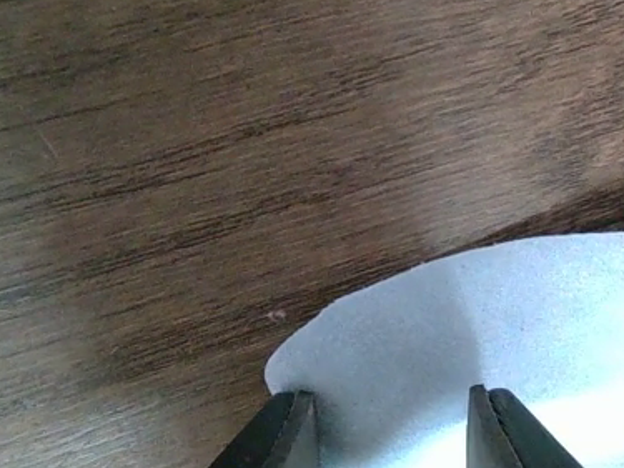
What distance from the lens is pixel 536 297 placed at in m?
0.094

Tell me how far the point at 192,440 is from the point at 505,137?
0.062 m

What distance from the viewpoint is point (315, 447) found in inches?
3.76

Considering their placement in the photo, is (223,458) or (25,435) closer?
(223,458)

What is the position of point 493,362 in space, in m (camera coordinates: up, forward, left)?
(-0.019, 0.097, -0.027)

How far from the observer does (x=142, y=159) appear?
83 mm

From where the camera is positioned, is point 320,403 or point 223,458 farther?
point 320,403

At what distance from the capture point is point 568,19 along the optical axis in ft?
0.266

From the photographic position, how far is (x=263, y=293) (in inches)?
3.59

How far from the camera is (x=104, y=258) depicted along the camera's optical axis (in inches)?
3.42

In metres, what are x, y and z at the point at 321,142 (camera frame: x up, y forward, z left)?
(0.012, 0.084, -0.001)

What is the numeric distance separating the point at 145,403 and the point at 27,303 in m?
0.021

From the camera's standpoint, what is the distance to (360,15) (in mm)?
79

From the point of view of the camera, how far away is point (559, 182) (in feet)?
0.294

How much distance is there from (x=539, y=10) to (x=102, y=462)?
8.7 centimetres

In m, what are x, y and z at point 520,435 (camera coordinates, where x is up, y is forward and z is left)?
(-0.023, 0.074, -0.024)

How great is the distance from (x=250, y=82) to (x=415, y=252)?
3.2 cm

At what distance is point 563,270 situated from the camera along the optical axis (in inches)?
3.66

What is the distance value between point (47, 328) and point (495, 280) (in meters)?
0.061

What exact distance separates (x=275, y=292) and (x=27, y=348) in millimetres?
33
